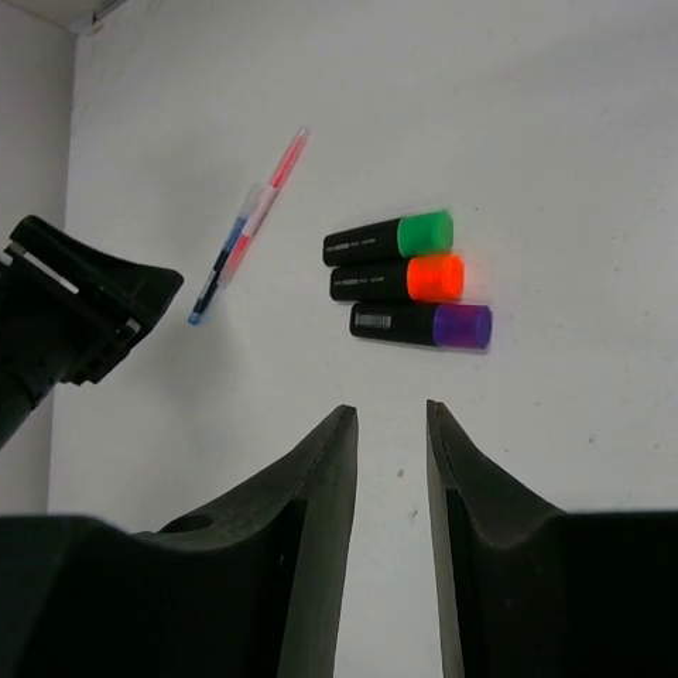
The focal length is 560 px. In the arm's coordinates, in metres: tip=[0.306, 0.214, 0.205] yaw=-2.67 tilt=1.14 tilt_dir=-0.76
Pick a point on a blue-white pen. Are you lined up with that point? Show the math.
Blue-white pen: at (212, 283)
Where the gripper would land if it went straight down: (606, 421)
Gap right in the picture ≈ -0.329 m
Gap up in the picture ≈ 0.126 m
Picture right, in the arm's axes = (cos(yaw), sin(yaw)) = (cos(-2.67), sin(-2.67)) = (-0.891, -0.454)
Picture up, in the arm's axes = (-sin(yaw), cos(yaw)) = (0.454, -0.891)
Move = gap right × picture right + gap up × picture up = -0.329 × (-0.891, -0.454) + 0.126 × (0.454, -0.891) = (0.350, 0.037) m
Goal = tip + move = (0.306, 0.214) + (0.350, 0.037) = (0.656, 0.251) m
Length of the move = √(0.350² + 0.037²) = 0.352 m
Lined up (within 0.02 m)? 0.352 ≥ 0.02, so no
